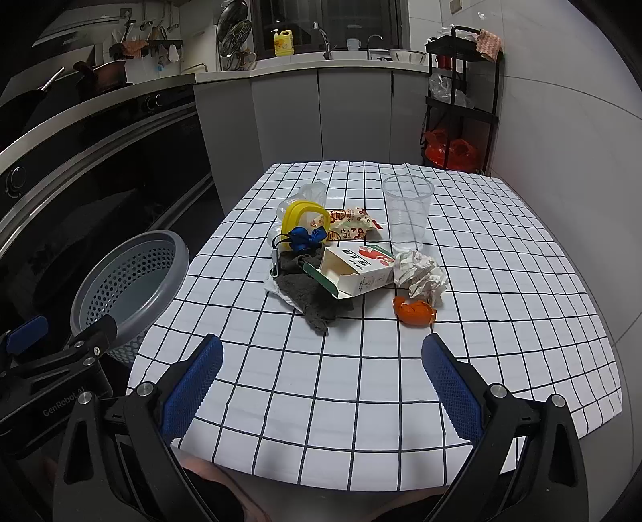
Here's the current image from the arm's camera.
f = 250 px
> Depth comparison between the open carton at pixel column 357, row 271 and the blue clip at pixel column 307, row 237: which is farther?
That's the blue clip.
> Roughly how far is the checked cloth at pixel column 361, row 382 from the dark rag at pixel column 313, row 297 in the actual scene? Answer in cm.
That's roughly 10.4 cm.
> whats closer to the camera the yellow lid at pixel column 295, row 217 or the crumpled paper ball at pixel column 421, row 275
That would be the crumpled paper ball.
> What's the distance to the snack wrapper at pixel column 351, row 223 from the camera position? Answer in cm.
Approximately 36.2 cm.
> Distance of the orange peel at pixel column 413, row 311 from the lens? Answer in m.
I'd say 0.246 m.
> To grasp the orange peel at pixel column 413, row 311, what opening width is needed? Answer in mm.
I'd put it at 27 mm.
